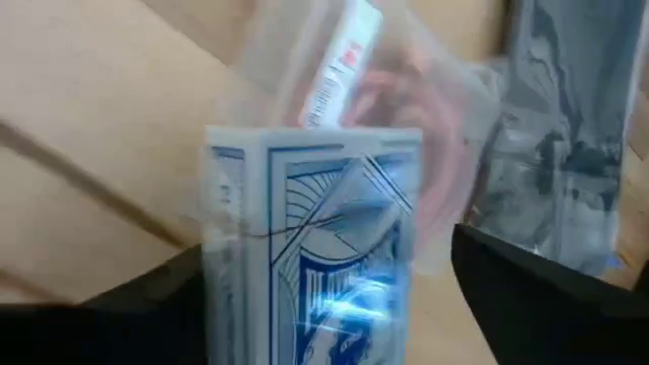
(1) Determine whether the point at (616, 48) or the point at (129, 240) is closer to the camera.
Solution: point at (129, 240)
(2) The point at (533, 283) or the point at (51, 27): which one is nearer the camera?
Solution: point at (533, 283)
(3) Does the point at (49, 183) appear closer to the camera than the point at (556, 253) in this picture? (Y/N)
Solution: Y
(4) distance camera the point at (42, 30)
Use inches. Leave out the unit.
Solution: 3.6
